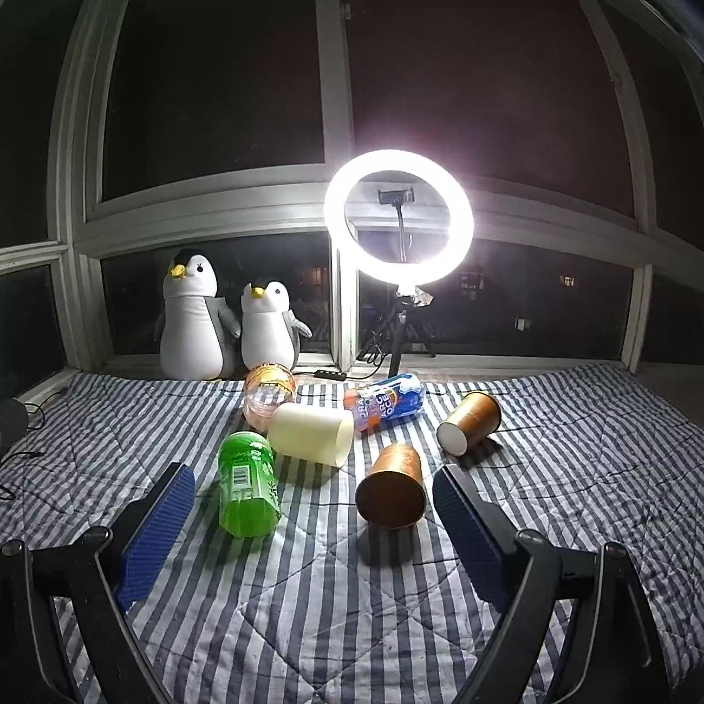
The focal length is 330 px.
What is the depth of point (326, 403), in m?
0.599
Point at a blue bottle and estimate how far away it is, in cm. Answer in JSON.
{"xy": [384, 404], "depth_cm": 49.5}
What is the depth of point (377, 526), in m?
0.329
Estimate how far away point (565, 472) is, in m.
0.355
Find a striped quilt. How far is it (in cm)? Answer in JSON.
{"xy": [311, 596], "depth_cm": 25.0}
